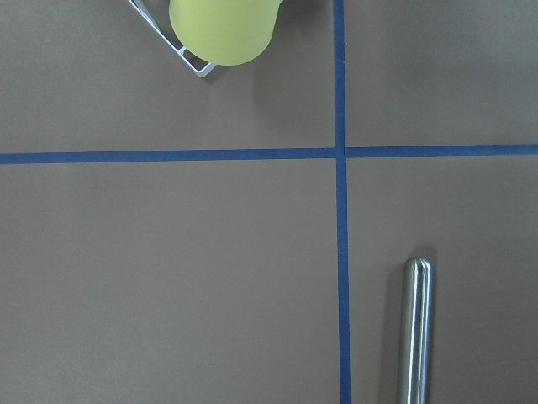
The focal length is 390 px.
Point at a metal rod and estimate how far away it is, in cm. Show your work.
Location: (417, 300)
Opposite edges: (401, 330), (431, 331)
Apparent span = sqrt((431 - 401)^2 + (331 - 330)^2) = 30 px
Actual span ≈ 2.8 cm
Depth = focal length * actual span / apparent span = 390 * 2.8 / 30 = 36.4 cm
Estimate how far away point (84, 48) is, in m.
0.360
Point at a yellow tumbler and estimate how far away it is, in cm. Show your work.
Location: (227, 33)
Opposite edges: (175, 32), (271, 32)
Apparent span = 271 - 175 = 96 px
Actual span ≈ 6.7 cm
Depth = focal length * actual span / apparent span = 390 * 6.7 / 96 = 27.2 cm
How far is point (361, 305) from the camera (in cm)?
36.4
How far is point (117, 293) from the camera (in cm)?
36.2
